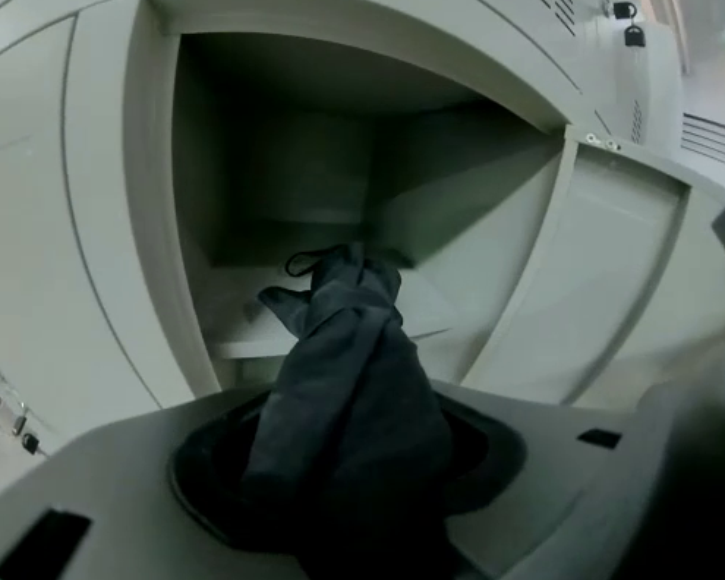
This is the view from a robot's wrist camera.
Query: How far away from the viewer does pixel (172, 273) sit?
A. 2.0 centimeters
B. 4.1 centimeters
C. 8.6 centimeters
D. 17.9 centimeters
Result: C
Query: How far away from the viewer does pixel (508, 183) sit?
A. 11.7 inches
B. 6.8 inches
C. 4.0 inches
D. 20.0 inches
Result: B
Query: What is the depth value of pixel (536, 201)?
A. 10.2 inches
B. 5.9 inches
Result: B
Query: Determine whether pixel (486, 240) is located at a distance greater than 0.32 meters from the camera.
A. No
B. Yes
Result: A
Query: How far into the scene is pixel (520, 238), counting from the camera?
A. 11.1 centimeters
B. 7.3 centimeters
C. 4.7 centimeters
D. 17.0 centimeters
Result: D
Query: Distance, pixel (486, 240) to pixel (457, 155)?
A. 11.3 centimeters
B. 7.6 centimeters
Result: A
